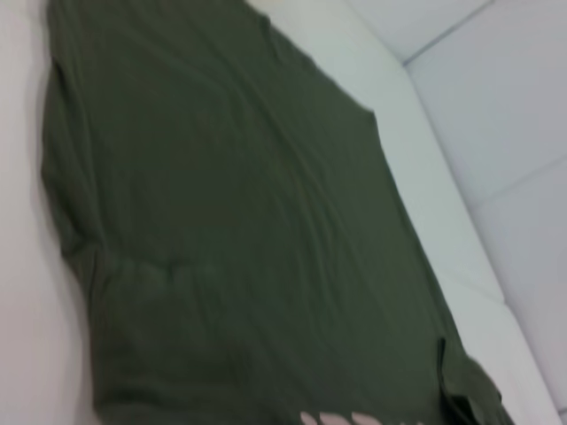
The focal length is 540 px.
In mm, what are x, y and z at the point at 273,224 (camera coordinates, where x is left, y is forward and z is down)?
(4, 430, 7)

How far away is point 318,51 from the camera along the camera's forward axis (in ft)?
2.524

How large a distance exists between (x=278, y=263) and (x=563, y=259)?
0.677 meters

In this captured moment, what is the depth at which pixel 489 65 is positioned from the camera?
108.2 cm

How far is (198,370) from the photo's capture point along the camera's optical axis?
293 mm

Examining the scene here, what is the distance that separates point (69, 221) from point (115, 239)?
0.026m

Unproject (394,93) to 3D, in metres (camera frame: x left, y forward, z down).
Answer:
(-0.219, 1.017, -0.231)

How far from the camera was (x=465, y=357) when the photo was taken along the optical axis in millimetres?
604

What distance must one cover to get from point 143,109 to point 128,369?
0.606ft

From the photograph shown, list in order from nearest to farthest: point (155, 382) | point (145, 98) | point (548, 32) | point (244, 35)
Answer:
1. point (155, 382)
2. point (145, 98)
3. point (244, 35)
4. point (548, 32)

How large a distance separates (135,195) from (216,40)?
25.2cm

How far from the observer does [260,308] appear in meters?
0.363

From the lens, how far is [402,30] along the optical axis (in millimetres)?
1124

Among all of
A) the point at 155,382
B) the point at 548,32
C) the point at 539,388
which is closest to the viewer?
the point at 155,382

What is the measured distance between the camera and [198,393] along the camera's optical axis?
28.4 centimetres

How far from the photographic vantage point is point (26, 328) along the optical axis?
0.232 metres

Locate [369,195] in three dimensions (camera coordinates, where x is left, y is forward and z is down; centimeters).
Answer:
(-11.0, 64.2, -2.5)

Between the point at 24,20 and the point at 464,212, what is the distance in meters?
0.850

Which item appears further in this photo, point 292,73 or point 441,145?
point 441,145

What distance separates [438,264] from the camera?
28.65 inches

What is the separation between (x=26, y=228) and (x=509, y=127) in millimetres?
959
